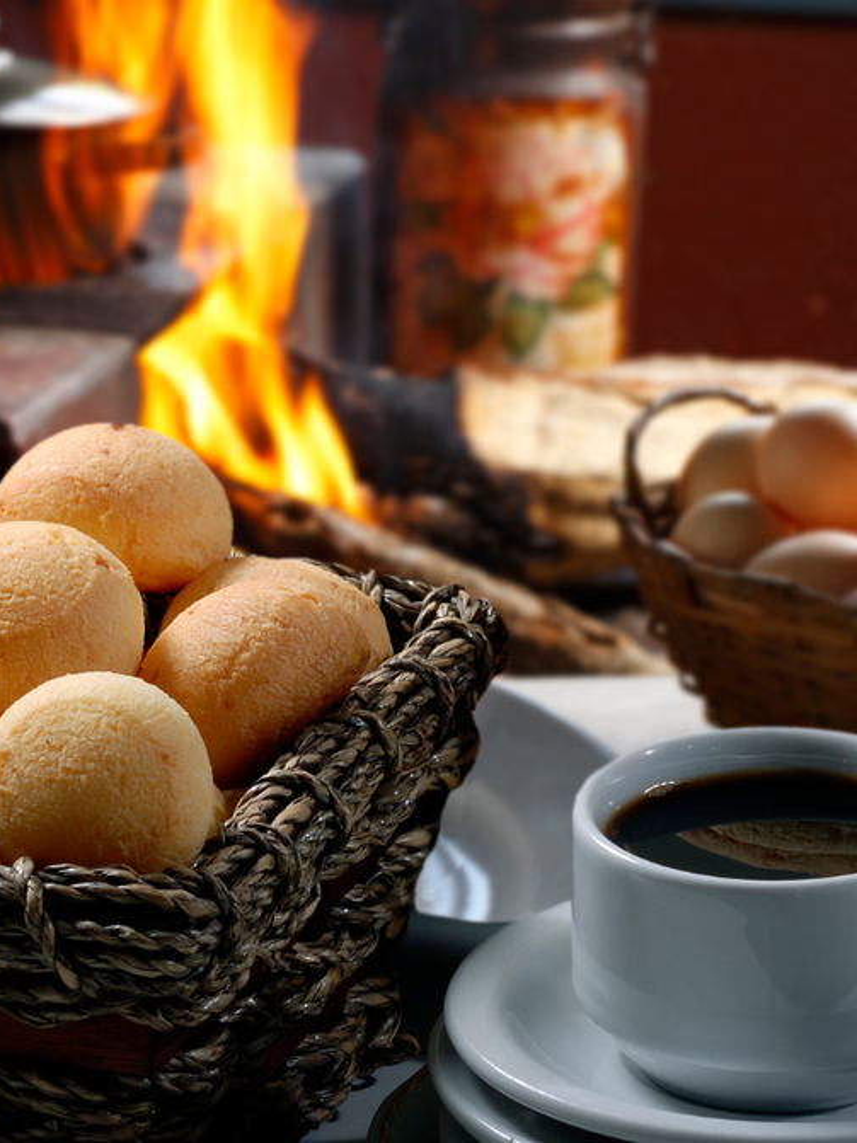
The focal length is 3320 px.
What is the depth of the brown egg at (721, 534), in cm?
104.6
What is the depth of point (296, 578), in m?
0.780
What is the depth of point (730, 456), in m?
1.110
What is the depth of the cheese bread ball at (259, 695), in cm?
73.9
